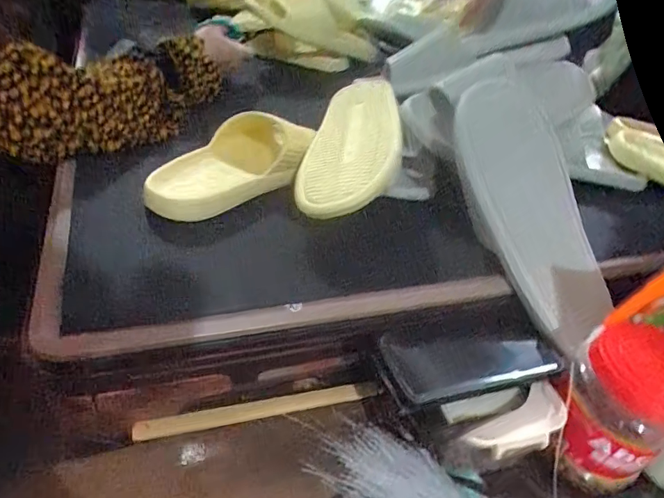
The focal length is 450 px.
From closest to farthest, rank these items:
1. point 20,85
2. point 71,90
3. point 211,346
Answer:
point 211,346
point 20,85
point 71,90

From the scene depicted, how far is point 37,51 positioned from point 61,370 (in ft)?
0.993

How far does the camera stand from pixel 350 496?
363 millimetres

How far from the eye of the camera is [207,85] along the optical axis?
616 mm

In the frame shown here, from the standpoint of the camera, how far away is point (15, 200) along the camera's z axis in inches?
19.87

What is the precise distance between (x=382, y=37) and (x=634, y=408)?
84.4 centimetres

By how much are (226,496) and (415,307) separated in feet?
0.719

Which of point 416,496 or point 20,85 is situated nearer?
point 416,496

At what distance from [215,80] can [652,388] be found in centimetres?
60.5

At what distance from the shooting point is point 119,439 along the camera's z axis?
0.375 metres

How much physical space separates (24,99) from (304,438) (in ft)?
1.327

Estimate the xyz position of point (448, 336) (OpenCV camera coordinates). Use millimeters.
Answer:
(114, 86, 443)

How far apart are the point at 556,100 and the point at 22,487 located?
25.73 inches

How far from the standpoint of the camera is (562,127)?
0.577 m

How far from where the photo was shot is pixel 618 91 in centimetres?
125.3

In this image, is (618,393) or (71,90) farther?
(71,90)

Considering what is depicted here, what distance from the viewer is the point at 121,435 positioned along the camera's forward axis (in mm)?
373

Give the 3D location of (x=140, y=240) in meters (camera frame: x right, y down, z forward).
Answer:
(-0.181, -0.008, 0.425)

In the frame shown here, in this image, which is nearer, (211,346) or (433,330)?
(211,346)

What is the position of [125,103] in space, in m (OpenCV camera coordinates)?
(-0.225, -0.159, 0.490)

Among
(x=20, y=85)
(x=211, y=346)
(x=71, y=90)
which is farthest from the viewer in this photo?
(x=71, y=90)

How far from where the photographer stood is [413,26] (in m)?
1.048

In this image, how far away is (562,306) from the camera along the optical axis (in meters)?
0.437
